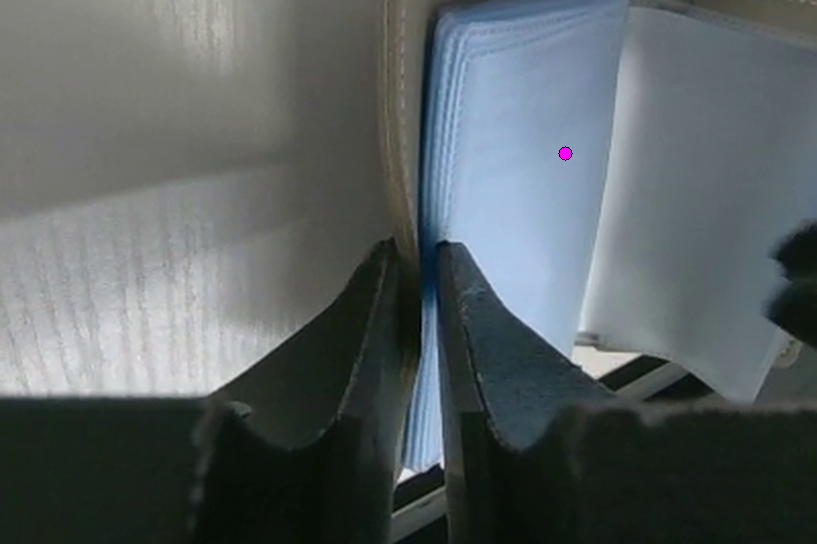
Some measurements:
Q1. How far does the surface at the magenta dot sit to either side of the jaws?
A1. 0.033 m to the right

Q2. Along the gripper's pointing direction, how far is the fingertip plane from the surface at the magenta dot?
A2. 0.030 m

